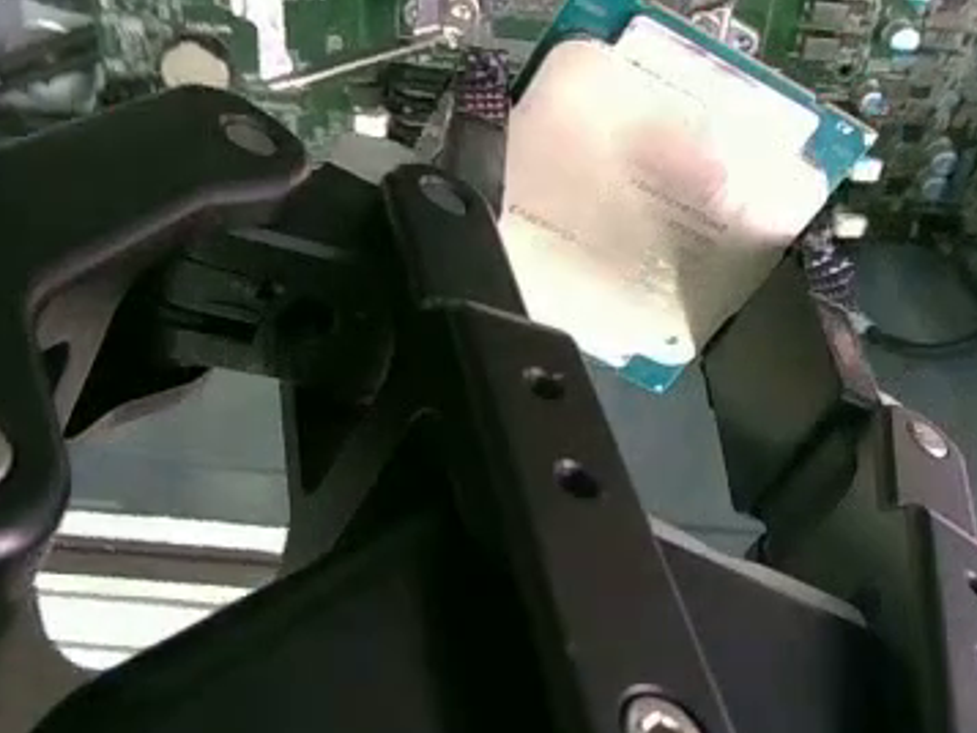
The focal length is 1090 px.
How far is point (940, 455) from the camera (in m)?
0.118
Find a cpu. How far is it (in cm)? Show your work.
Pixel: (674, 168)
Edges: (510, 110), (773, 267)
Size in pixels = sqrt((773 - 510)**2 + (267 - 110)**2) = 306 px
True size ~ 4.3 cm
Depth = focal length * true size / size in pixels = 1090 * 4.3 / 306 = 15.3 cm
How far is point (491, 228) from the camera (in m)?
0.109
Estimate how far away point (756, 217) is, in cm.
14.6
